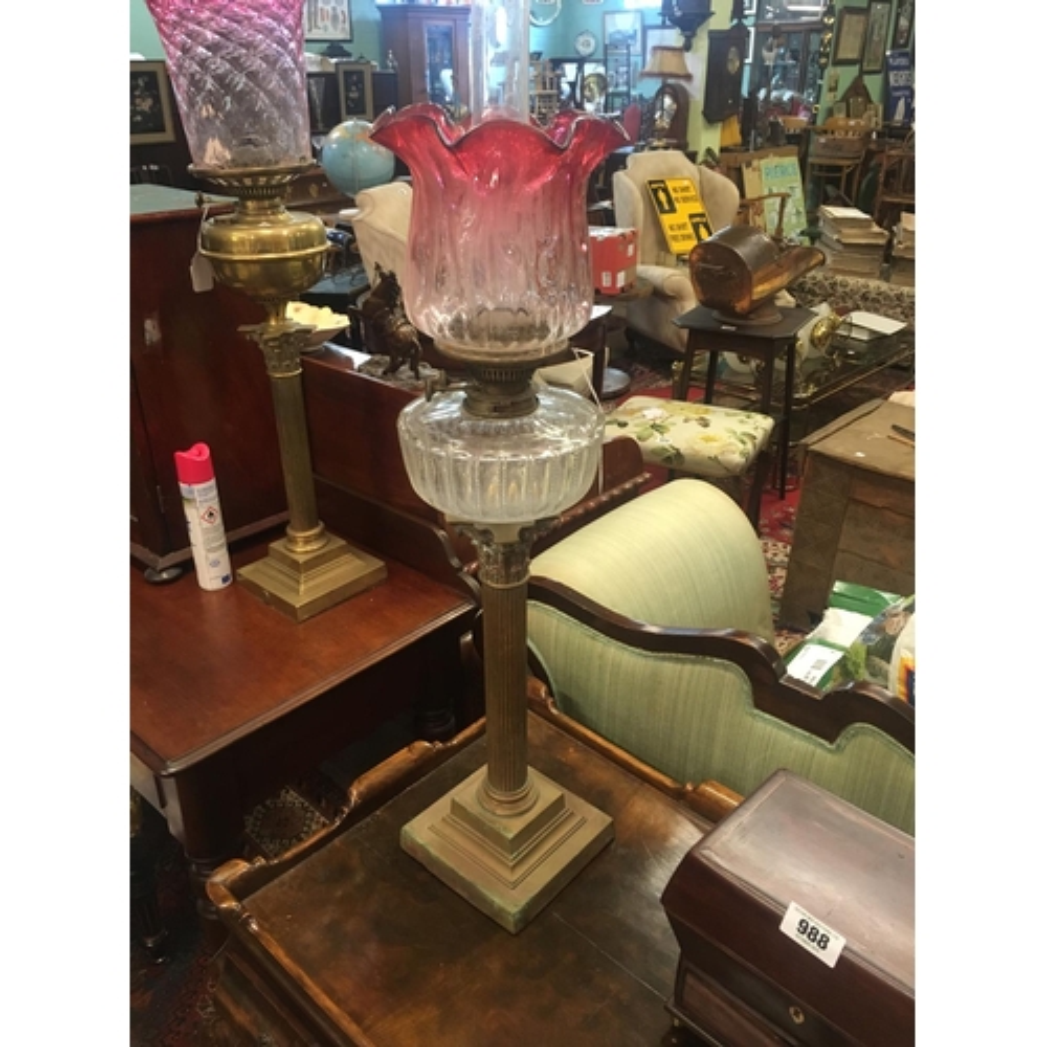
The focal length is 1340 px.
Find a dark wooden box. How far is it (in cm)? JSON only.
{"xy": [853, 511], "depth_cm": 269.0}
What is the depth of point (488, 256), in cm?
141.5
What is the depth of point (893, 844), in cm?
142.9
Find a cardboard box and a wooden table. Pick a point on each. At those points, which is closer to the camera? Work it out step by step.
Cardboard box: at (612, 258), depth ~ 405.4 cm
Wooden table: at (273, 692), depth ~ 185.4 cm
Depths: 185.4 < 405.4
Answer: wooden table
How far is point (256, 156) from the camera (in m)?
1.780
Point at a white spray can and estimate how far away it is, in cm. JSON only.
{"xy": [204, 516], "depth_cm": 197.6}
